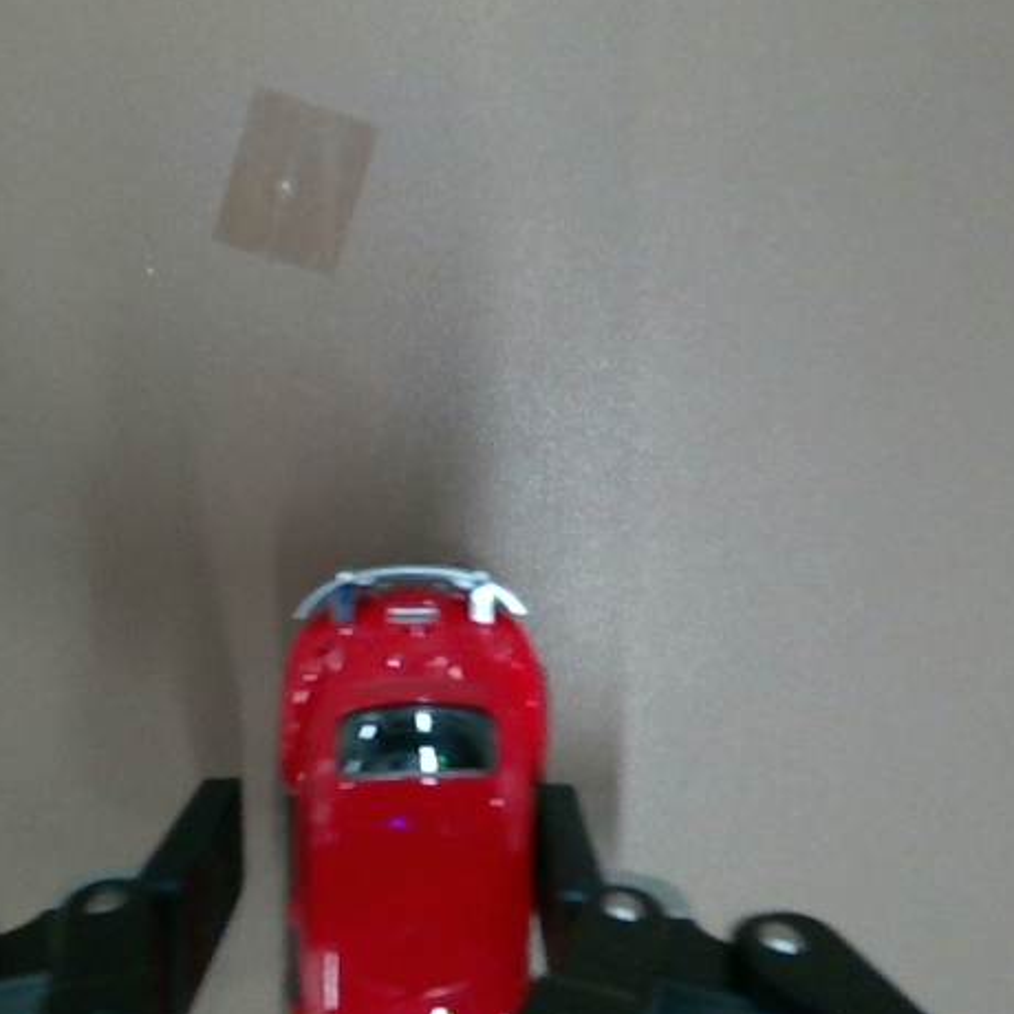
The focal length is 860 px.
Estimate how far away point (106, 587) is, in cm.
15.6
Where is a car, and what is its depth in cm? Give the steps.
Location: (413, 713)
Edges: (292, 805), (534, 805)
Apparent size = 534 − 292 = 242 px
True size ≈ 3.7 cm
Distance from the camera = focal length × true size ÷ apparent size = 860 × 3.7 ÷ 242 = 13.1 cm
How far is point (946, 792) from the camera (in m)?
0.172
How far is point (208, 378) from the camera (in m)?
0.155
